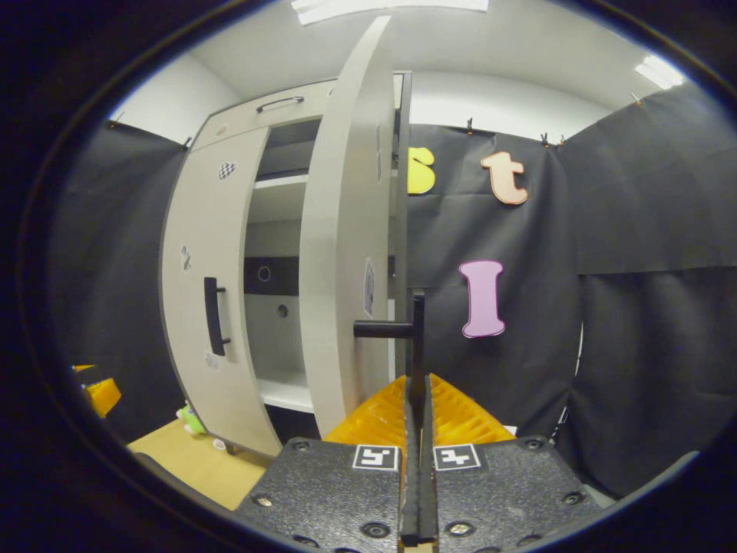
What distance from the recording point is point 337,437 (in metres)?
0.076

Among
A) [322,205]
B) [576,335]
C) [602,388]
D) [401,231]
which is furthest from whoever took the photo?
[576,335]

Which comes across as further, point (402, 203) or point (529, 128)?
point (529, 128)

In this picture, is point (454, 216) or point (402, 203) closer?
point (402, 203)

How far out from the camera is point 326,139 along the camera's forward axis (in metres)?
0.093

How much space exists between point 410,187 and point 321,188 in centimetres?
87.5

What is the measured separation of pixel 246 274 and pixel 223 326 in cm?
33.0

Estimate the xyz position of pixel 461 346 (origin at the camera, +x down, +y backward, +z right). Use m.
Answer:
(0.303, -0.847, 0.341)

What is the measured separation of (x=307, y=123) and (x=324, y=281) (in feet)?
1.526

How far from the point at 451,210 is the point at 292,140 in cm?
64.2

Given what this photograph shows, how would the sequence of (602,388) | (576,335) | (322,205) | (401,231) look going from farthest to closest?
(576,335) > (602,388) > (401,231) > (322,205)

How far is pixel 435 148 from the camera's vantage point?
87.8 centimetres

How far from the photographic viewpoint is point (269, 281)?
66.4 cm

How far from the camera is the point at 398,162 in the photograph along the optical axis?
0.329 meters

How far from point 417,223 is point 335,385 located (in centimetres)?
87.0

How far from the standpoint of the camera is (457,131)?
87.2 cm

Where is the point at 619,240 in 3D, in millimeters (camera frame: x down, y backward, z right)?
(-152, -500, 835)

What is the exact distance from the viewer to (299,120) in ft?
1.236

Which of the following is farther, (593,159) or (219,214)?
(593,159)

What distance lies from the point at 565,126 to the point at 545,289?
1.026 m

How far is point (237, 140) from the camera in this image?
0.388 m

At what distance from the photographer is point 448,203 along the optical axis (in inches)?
34.14

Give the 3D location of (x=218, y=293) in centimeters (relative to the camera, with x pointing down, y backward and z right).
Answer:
(3.0, -37.8, -26.9)
